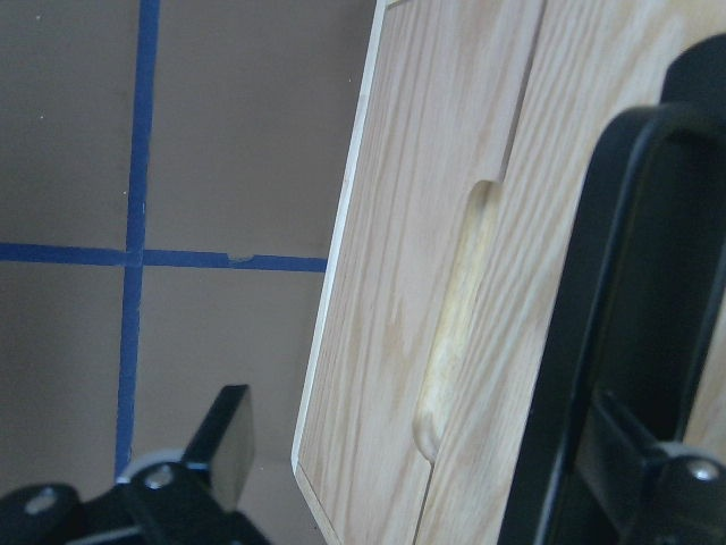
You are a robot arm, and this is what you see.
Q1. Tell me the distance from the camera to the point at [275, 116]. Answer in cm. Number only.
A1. 32.4

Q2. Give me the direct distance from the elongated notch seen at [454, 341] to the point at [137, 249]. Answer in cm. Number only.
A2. 19.7

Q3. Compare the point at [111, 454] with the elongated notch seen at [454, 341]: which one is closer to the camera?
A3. elongated notch seen at [454, 341]

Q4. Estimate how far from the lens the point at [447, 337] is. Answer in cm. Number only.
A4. 22.9

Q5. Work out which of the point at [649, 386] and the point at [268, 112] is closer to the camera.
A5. point at [649, 386]

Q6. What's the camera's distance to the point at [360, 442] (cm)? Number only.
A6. 29.1

